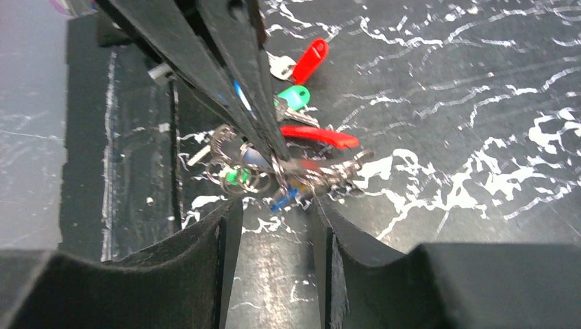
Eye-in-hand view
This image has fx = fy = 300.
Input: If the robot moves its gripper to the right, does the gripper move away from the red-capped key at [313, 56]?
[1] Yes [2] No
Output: 2
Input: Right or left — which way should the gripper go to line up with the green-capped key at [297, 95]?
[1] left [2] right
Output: 2
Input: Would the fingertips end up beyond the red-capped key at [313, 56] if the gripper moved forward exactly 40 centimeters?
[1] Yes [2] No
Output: 1
